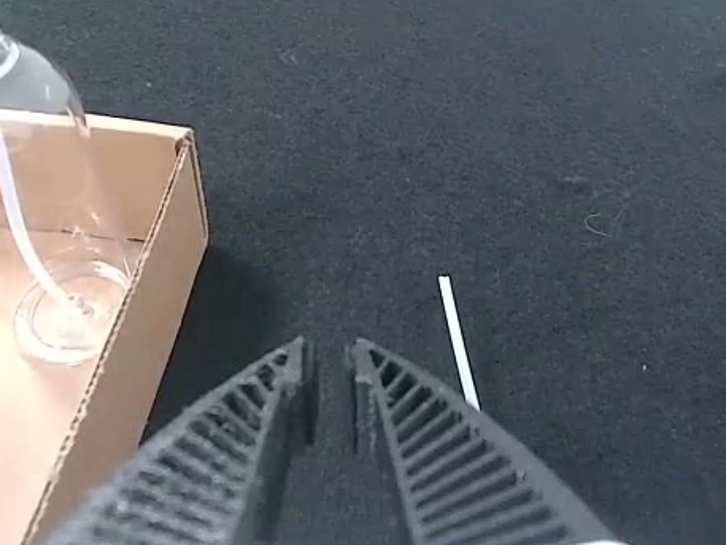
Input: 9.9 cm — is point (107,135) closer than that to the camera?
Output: Nope.
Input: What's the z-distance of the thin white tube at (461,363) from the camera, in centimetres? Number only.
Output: 25.4
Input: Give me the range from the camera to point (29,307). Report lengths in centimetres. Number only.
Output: 23.0
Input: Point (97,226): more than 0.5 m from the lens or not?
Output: Nope.
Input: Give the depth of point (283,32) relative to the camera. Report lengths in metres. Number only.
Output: 0.366
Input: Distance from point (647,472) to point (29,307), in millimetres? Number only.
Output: 202
